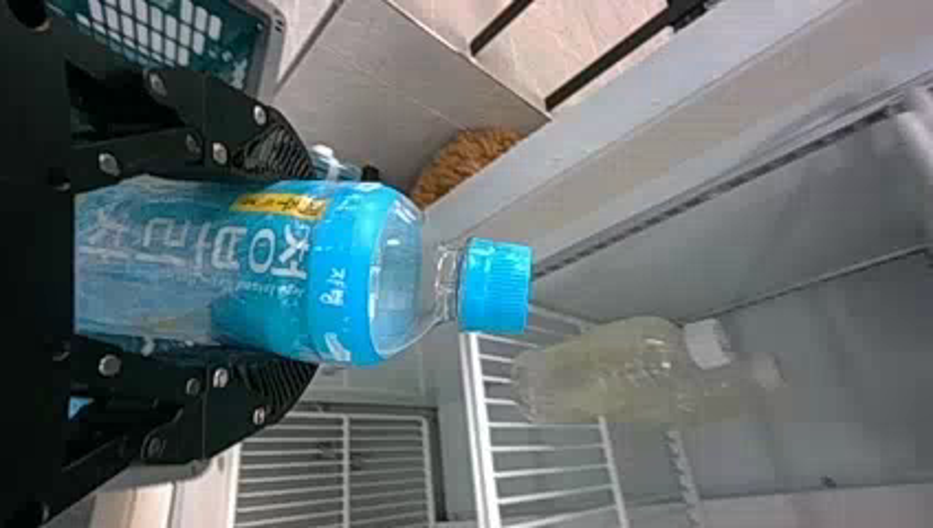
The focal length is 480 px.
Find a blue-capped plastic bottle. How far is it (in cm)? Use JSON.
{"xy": [287, 269], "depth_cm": 14.2}
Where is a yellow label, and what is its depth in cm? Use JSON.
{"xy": [300, 205], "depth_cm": 15.0}
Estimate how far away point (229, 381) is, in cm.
13.1
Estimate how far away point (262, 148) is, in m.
0.16
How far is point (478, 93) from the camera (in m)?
1.20
